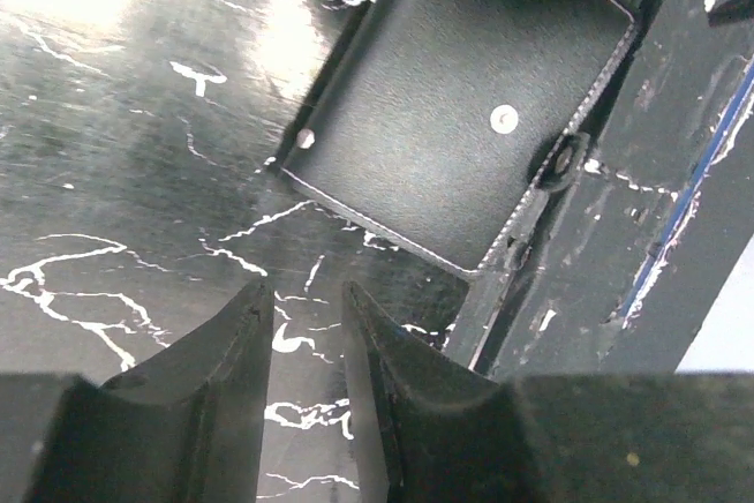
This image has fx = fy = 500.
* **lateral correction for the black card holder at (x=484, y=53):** right
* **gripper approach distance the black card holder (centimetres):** 6.1
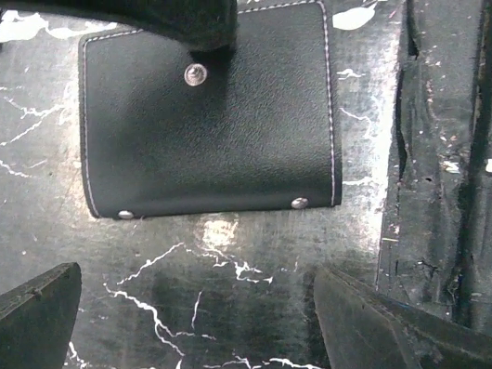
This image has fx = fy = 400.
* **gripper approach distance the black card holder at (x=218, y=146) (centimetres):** 4.2
